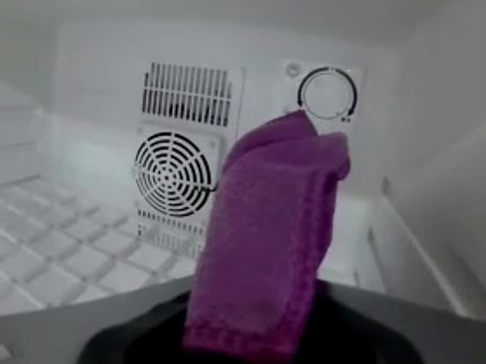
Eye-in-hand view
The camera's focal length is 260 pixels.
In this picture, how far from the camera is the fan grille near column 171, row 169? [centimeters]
about 22.5 centimeters
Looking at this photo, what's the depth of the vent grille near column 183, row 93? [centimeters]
about 21.9 centimeters
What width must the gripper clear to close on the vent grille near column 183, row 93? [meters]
about 0.046 meters
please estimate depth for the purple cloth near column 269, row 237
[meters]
about 0.078 meters
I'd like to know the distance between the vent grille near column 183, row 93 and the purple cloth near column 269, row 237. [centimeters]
about 17.3 centimeters
